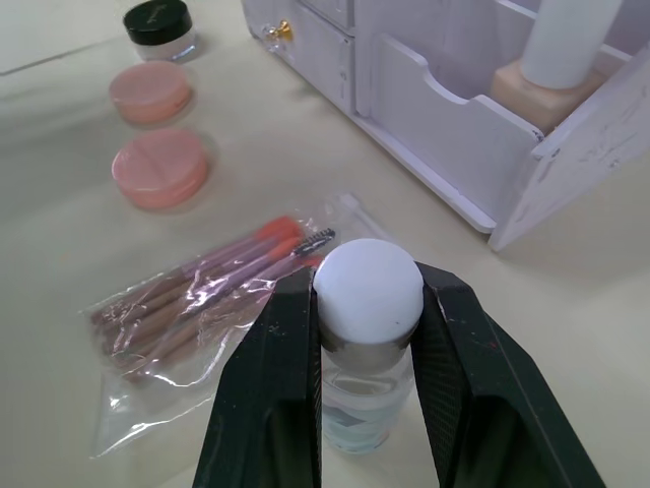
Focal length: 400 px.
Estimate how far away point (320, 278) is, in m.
0.083
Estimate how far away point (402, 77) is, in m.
0.198
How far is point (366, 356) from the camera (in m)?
0.079
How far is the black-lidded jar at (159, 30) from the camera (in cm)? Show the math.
Actual size ~ 5.0 cm
Edges: (132, 41), (191, 19)
Apparent size = sqrt((191 - 132)**2 + (41 - 19)**2) = 63 px
Depth = focal length * actual size / apparent size = 400 * 5.0 / 63 = 31.7 cm
